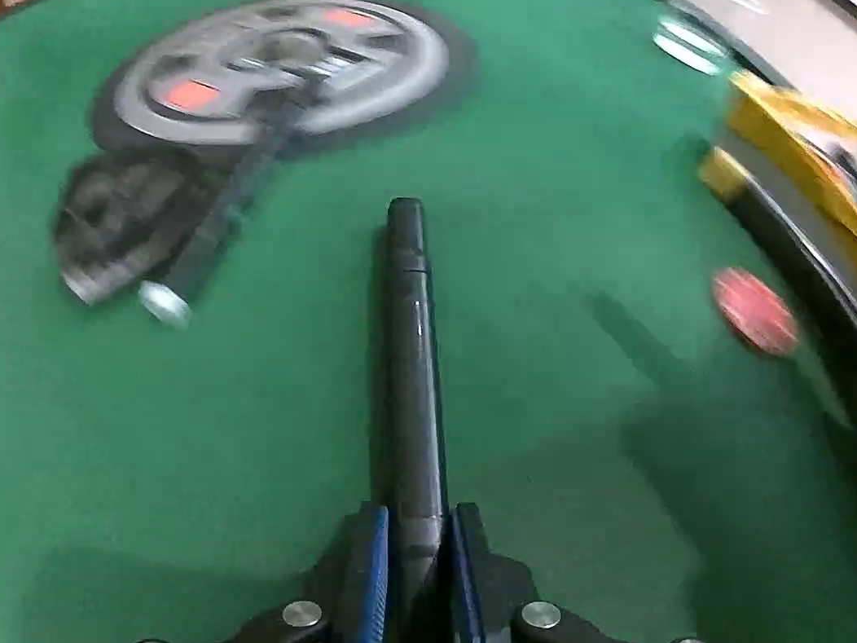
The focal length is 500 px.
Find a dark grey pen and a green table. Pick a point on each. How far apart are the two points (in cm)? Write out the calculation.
Dark grey pen: at (411, 345), depth: about 13.9 cm
Green table: at (15, 436), depth: about 13.1 cm
Difference across the image: about 13.9 cm
Depth difference = 13.9 - 13.1 = 0.8 cm
Distance = sqrt(difference across the image^2 + depth difference^2) = sqrt(13.9^2 + 0.8^2) = 13.9 cm
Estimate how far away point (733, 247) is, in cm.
19.2
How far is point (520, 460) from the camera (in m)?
0.14
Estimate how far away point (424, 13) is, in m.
0.28
